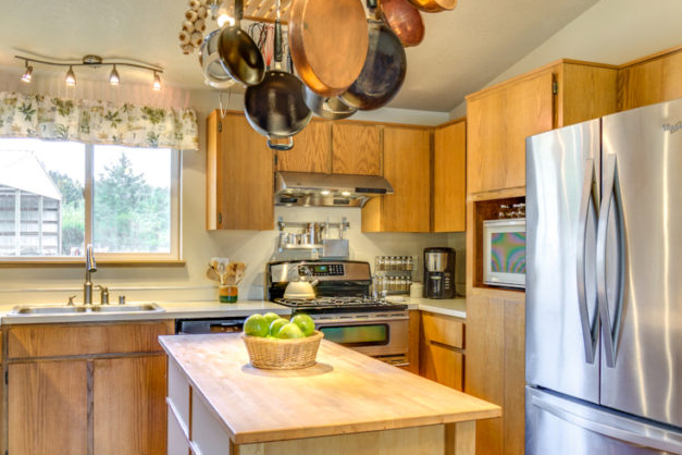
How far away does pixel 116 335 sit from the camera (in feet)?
11.1

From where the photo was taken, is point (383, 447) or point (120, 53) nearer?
point (383, 447)

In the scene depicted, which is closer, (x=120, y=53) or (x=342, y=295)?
(x=120, y=53)

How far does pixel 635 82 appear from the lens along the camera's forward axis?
3112 millimetres

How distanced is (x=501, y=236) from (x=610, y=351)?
3.76 ft

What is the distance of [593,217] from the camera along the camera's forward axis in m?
2.42

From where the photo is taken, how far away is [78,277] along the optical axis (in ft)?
12.8

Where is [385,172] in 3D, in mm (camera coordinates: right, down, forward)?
(318, -392, 4498)

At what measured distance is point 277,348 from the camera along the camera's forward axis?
186cm

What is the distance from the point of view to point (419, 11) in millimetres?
2053

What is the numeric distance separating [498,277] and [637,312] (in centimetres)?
117

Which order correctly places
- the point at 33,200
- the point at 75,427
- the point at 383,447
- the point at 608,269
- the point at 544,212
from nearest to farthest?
the point at 383,447
the point at 608,269
the point at 544,212
the point at 75,427
the point at 33,200

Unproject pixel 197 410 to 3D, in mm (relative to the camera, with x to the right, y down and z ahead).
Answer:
(-441, 562, 1841)

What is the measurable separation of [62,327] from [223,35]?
2.19 m

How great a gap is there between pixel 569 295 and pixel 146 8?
2506mm

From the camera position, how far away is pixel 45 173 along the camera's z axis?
3.91 meters

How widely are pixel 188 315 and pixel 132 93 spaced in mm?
1565

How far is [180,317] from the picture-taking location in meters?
3.54

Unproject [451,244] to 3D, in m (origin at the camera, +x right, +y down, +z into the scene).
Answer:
(0.87, 0.14, 4.91)

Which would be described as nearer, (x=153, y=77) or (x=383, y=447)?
(x=383, y=447)

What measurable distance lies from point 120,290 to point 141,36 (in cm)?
159

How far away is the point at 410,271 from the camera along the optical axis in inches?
189

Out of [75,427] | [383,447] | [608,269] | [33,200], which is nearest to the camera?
[383,447]
